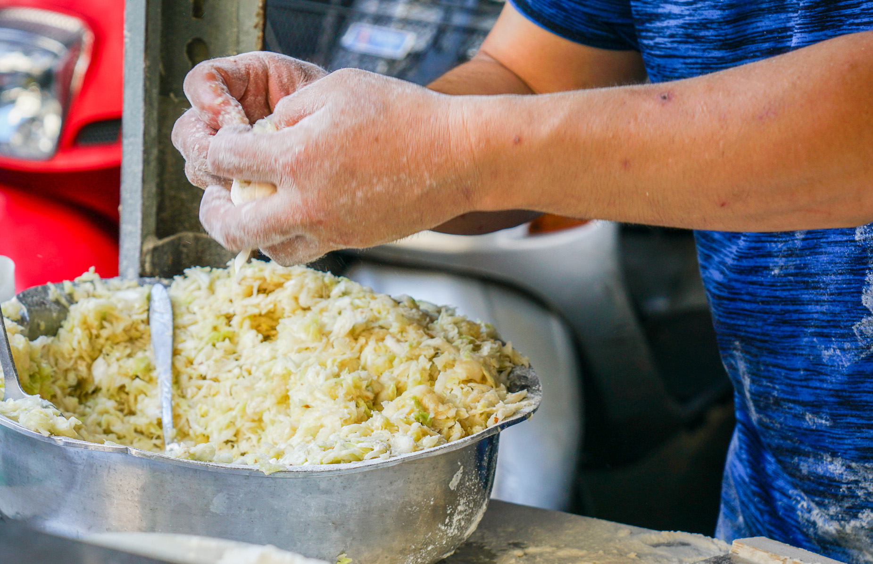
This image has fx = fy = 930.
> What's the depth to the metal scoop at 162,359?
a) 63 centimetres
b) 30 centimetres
a)
